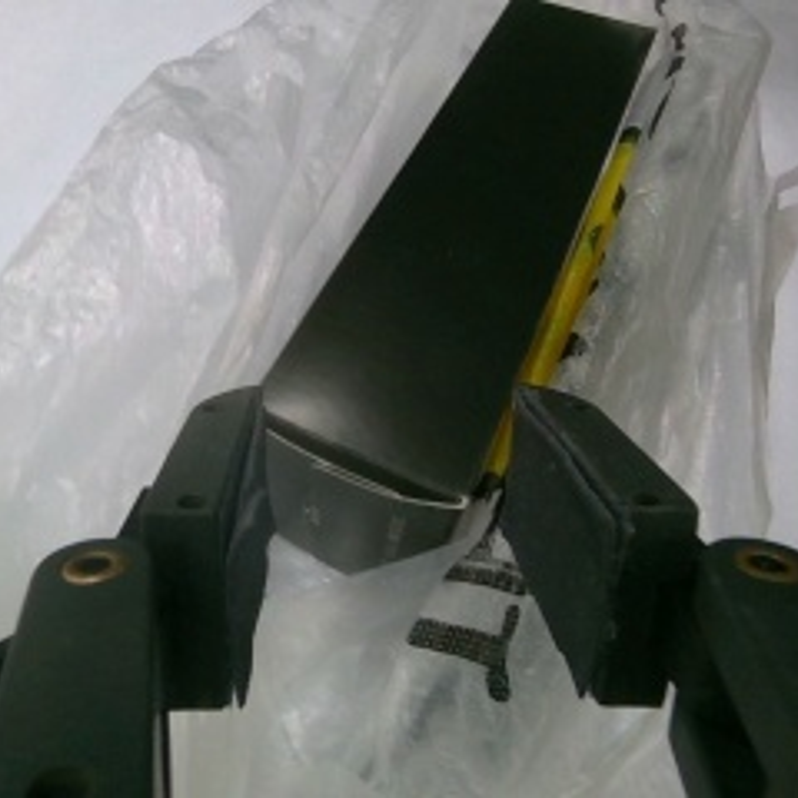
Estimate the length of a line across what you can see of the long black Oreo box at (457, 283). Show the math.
True size ≈ 4.7 cm
Opposite edges: (356, 243), (541, 317)
Size in pixels = √((541 − 356)² + (317 − 243)²) = 199 px
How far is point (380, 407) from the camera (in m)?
0.149
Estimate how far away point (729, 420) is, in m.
0.195
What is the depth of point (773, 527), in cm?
20.3
